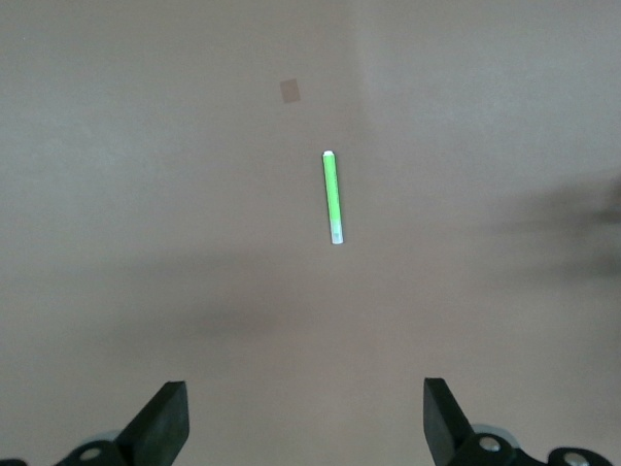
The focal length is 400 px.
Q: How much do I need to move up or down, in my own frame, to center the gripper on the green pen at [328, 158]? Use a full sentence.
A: To bring the jaws onto the green pen vertically in the wrist view, the gripper should travel 13.5 cm up.
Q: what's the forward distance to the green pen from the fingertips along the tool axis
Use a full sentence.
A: Counting only the direction the gripper points, the green pen is ahead of the jaw tips by 41.0 cm.
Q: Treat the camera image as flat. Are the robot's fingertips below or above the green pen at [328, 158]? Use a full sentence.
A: In the camera image, the robot's fingertips are below the green pen at [328, 158].
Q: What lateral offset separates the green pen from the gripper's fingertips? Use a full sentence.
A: I need to move sideways to line up with the green pen, and the move is 0.3 cm right.
